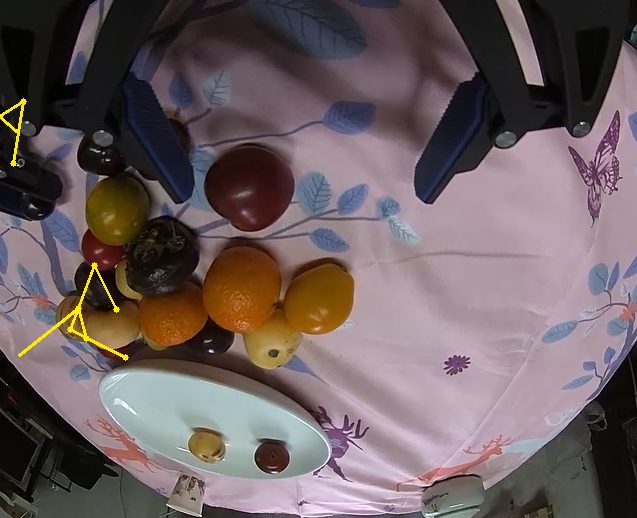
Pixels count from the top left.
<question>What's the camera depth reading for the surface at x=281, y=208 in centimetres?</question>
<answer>13.1</answer>
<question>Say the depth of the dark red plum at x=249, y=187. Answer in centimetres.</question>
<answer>12.1</answer>
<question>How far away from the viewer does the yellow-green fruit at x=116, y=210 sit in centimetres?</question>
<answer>12.6</answer>
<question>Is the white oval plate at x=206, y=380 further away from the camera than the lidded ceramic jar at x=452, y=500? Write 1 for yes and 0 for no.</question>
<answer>0</answer>
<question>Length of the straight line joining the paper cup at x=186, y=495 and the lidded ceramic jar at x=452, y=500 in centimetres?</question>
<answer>49.6</answer>
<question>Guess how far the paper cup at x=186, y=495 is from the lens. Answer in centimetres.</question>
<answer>37.9</answer>
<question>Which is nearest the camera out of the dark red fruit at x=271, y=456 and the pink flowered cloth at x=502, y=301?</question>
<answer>pink flowered cloth</answer>
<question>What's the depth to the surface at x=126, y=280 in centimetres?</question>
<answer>14.9</answer>
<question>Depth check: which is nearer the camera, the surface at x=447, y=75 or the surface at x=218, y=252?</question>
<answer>surface at x=447, y=75</answer>
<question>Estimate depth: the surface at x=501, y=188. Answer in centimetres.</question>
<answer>14.4</answer>
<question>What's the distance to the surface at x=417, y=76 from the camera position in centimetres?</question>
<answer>10.8</answer>
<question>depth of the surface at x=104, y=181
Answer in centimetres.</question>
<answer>12.7</answer>
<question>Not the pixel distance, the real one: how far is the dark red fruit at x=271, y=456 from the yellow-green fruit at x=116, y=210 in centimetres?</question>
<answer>29.0</answer>
